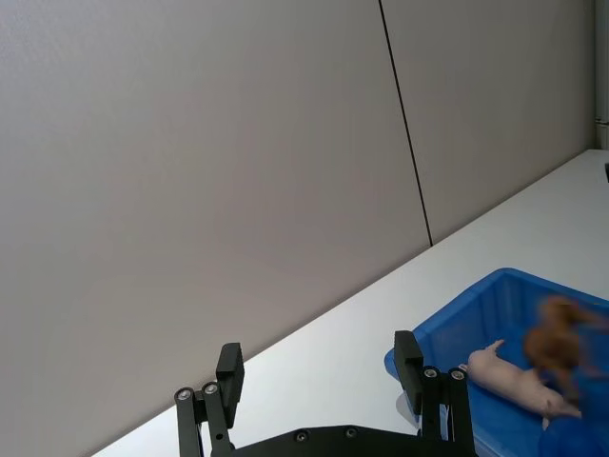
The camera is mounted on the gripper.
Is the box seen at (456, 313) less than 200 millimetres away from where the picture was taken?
nope
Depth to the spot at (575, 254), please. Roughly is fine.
477 millimetres
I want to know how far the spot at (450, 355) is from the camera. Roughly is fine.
364 millimetres
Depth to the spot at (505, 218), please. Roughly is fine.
596 millimetres
